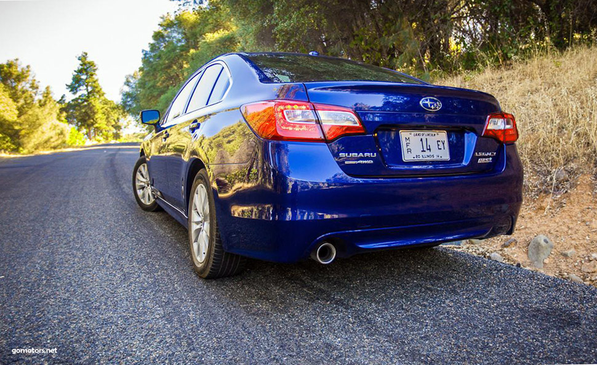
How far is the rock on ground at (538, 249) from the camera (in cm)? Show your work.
Endpoints: (546, 236), (531, 264)
Actual size ≈ 28.3 cm
Size in pixels = √((546 − 531)² + (264 − 236)²) = 32 px
Focal length ≈ 450 px
Depth = focal length × actual size ÷ size in pixels = 450 × 28.3 ÷ 32 = 398.0 cm
